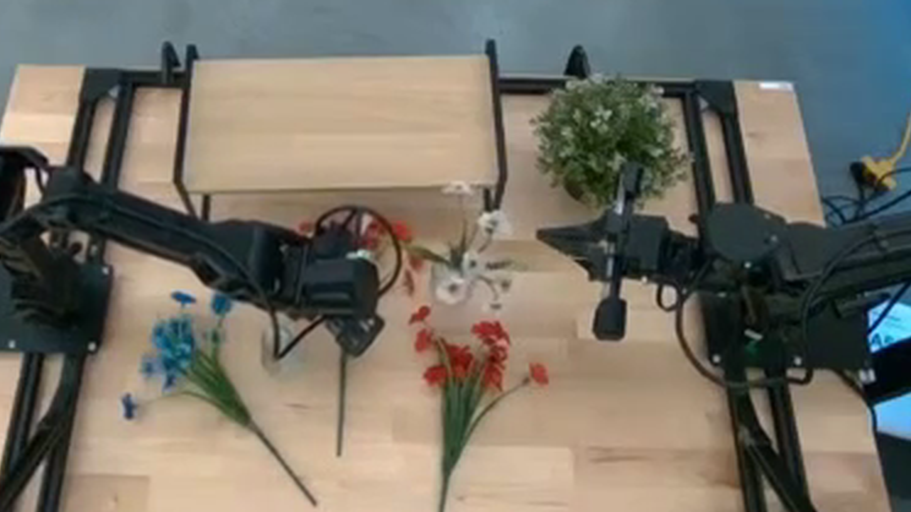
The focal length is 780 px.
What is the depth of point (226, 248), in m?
0.748
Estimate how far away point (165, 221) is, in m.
0.724
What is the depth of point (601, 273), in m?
0.814
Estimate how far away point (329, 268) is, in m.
0.789
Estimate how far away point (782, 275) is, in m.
0.784
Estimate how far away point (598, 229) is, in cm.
81.7
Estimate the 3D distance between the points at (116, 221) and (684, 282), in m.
0.563
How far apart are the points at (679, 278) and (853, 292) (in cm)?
23.9
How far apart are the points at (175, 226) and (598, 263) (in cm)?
42.4
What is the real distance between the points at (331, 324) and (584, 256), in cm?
31.2
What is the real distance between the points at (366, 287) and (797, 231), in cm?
44.4
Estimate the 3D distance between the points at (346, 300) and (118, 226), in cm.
23.1
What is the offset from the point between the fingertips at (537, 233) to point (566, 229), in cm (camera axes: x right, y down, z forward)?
2.9, -0.6, -1.2
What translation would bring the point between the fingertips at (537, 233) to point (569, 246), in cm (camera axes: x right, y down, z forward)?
3.1, 1.2, -1.7
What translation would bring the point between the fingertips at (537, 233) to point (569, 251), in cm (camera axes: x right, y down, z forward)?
3.0, 1.8, -1.9
